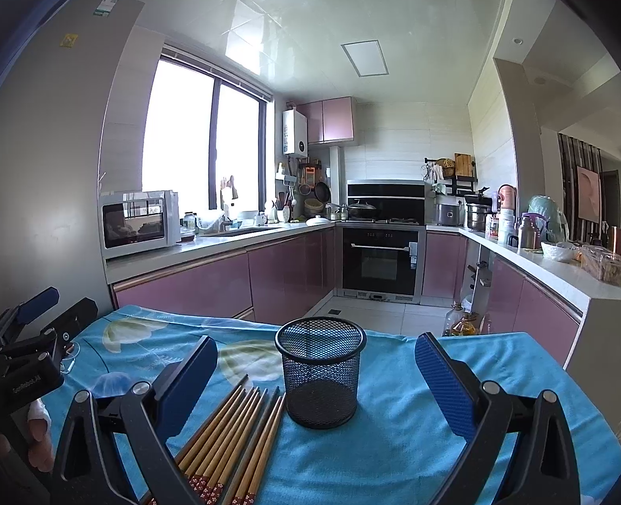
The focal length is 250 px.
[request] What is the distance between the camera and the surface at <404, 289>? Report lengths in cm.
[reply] Approximately 231.4 cm.
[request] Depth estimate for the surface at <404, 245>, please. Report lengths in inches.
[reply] Approximately 87.7 in.
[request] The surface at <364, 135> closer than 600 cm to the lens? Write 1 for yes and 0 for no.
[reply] 1
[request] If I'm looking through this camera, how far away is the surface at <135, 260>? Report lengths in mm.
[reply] Approximately 721 mm.
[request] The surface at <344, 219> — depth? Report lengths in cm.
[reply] Approximately 275.8 cm.
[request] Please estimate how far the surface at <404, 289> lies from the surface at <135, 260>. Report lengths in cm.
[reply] Approximately 227.1 cm.
